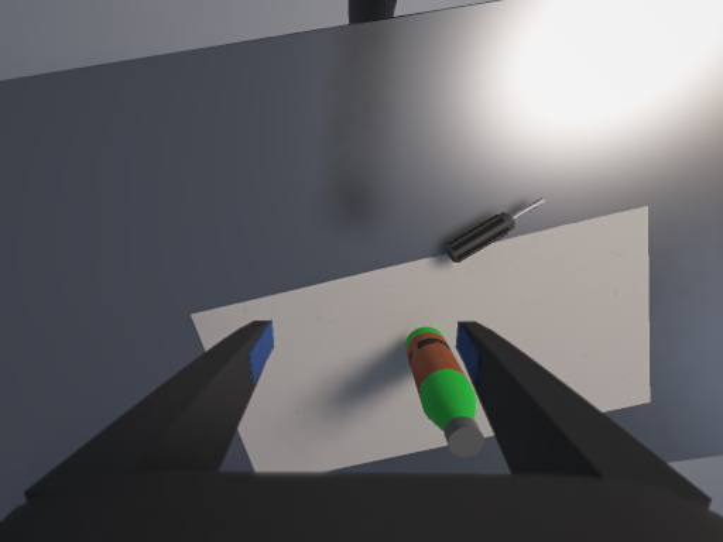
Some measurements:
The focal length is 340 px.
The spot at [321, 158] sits 0.28 m from the gripper's fingertips.
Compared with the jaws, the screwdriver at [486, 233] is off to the right.
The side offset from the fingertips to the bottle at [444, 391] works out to 0.07 m to the right.
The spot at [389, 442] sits 0.40 m from the gripper's fingertips.
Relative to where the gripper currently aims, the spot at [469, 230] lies 0.12 m to the right and 0.00 m up.
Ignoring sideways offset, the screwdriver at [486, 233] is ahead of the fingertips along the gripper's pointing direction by 0.25 m.
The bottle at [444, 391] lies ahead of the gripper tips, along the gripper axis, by 0.14 m.
